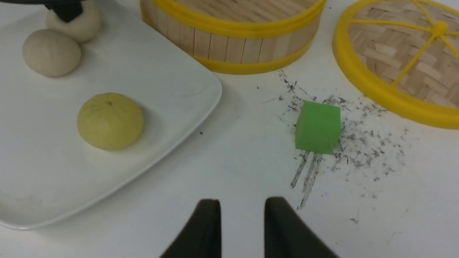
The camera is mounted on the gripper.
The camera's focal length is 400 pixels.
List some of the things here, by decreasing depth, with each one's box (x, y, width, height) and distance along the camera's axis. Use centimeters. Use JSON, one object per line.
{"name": "beige bun", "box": [22, 29, 60, 48], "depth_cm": 38.8}
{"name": "green block", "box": [296, 101, 46, 53], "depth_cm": 36.8}
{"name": "yellow bun", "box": [77, 92, 67, 58], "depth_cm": 33.9}

